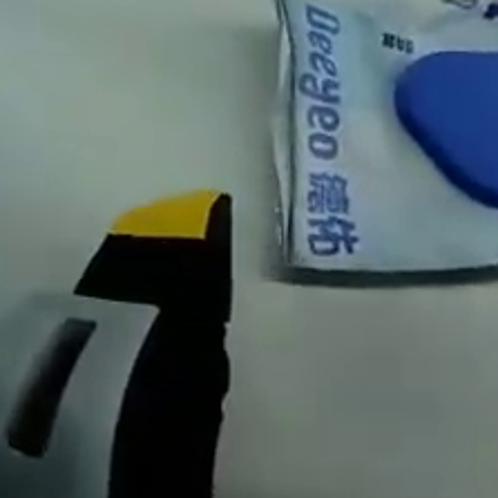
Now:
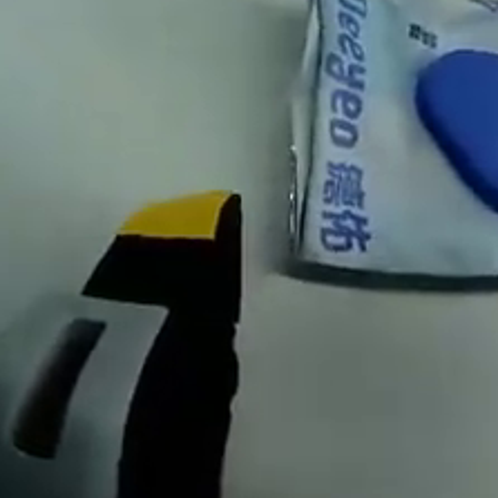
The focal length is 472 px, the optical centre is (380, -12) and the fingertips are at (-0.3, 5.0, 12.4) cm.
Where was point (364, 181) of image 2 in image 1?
[348, 188]
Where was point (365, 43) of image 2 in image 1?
[338, 58]
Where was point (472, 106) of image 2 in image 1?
[453, 105]
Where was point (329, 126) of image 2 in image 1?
[308, 140]
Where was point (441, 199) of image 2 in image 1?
[427, 199]
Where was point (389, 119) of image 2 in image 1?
[369, 127]
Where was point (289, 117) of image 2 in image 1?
[269, 134]
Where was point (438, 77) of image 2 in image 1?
[417, 80]
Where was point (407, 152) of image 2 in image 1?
[390, 157]
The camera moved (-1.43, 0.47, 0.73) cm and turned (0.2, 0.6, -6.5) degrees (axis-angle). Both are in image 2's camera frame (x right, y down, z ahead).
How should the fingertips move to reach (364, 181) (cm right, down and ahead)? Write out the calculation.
In image 1: (348, 188)
Lens distortion: too large to triangulate
Depth by eye ≈ 13.5 cm
Right of the camera ≈ -0.5 cm
Down from the camera ≈ 5.9 cm
From the fingertips = (right, down, depth) - fingertips = (-0.5, 5.9, 13.5) - (-0.3, 5.0, 12.4) = (-0.2, 0.9, 1.1) cm
Between the fingers? maybe
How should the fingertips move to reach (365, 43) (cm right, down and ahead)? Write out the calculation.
In image 1: (338, 58)
Lens distortion: small
Corrected for the turn = (338, 58) rotated by (-0.2, -0.6, 6.5) degrees = (325, 54)
Disparity in x = 325 - 365 = -40 px
Pixels from centre = 325 - 380 = -55 px
Depth = (focal length * move right - pixels from centre * move ahead) / disparity = (472 * (-1.43) - (-55) * 0.73) / (-40) = (-674.96 - (-40.15)) / (-40) = -634.81 / (-40) = 15.9 cm
Right of the camera = (x - centre x) * depth / focal length = (365 - 380) * 15.9 / 472 = -0.5 cm
Down from the camera = (y - centre y) * depth / focal length = (43 - (-12)) * 15.9 / 472 = 1.9 cm
From the fingertips = (right, down, depth) - fingertips = (-0.5, 1.9, 15.9) - (-0.3, 5.0, 12.4) = (-0.2, -3.1, 3.5) cm
Between the fingers? no
